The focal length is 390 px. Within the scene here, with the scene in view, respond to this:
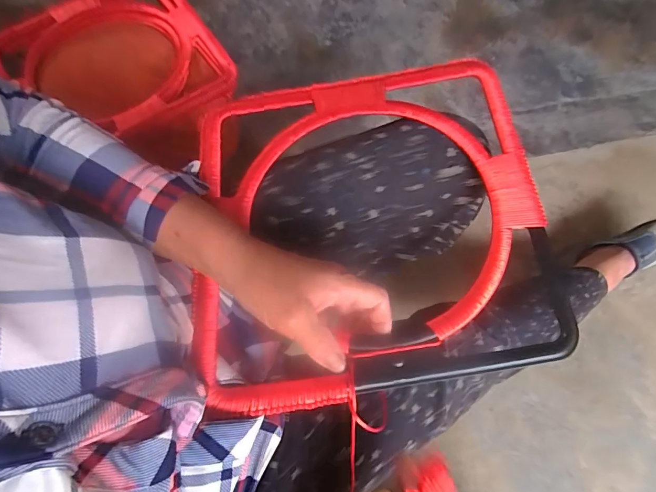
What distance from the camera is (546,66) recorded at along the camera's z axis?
3.197 feet

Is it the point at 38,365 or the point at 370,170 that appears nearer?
the point at 38,365

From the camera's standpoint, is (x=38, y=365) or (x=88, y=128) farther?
(x=88, y=128)

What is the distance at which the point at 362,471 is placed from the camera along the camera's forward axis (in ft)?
1.173

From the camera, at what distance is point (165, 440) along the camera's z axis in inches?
9.45

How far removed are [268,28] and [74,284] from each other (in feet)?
3.597

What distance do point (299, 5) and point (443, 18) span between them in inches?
16.48

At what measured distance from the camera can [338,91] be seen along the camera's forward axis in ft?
1.421

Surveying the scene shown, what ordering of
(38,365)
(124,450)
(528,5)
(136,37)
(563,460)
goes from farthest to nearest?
(528,5) > (136,37) > (563,460) > (124,450) > (38,365)

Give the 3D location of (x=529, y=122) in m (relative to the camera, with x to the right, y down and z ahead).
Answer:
(0.499, -0.305, 0.904)

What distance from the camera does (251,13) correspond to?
3.757 ft

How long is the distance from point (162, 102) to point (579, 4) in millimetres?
1124

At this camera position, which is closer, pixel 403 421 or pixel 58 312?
pixel 58 312

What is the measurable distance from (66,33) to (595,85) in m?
1.169

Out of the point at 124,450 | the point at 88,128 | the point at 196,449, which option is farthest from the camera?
the point at 88,128

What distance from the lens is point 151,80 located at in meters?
0.710

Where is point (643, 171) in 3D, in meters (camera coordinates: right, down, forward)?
(0.704, -0.165, 0.789)

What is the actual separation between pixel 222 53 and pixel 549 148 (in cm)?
72.0

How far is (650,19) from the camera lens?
971mm

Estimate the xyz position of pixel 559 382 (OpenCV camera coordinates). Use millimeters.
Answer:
(440, 259, 686)

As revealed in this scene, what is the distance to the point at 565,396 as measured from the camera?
26.73 inches

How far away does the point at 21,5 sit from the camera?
1095 mm

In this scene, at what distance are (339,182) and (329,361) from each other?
0.570 feet
